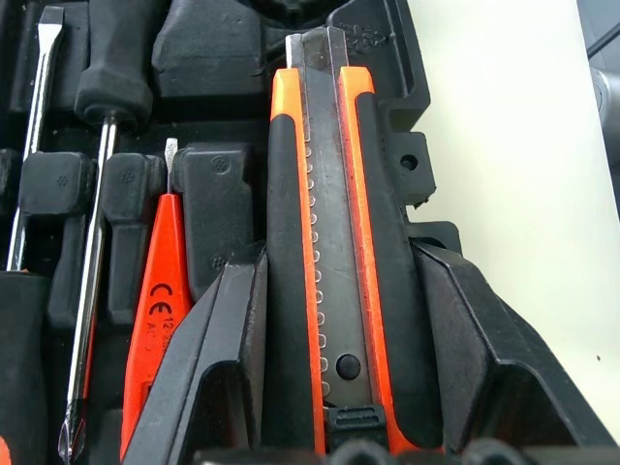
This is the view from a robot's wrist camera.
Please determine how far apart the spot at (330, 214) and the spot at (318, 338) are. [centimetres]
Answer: Approximately 3.0 centimetres.
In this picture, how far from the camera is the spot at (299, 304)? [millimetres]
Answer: About 82 millimetres.
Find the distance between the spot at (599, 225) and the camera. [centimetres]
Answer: Looks like 13.4 centimetres.
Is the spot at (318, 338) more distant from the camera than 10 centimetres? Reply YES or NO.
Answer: NO
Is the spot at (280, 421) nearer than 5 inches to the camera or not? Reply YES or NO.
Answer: YES
